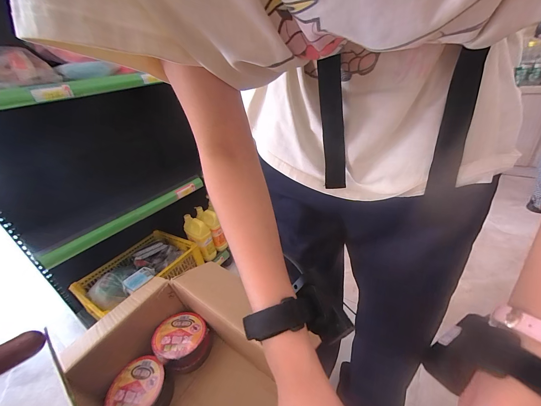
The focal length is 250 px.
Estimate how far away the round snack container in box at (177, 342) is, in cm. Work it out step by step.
Edge pixels: (184, 311), (184, 373)
Real size: about 12.0 cm
Size in pixels = 373 - 311 = 62 px
Depth = focal length * real size / size in pixels = 250 * 12.0 / 62 = 48.4 cm
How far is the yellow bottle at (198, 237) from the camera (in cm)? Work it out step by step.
Edge pixels: (184, 215), (216, 256)
Real size: about 24.5 cm
Size in pixels = sqrt((216 - 184)^2 + (256 - 215)^2) = 52 px
Depth = focal length * real size / size in pixels = 250 * 24.5 / 52 = 117.8 cm
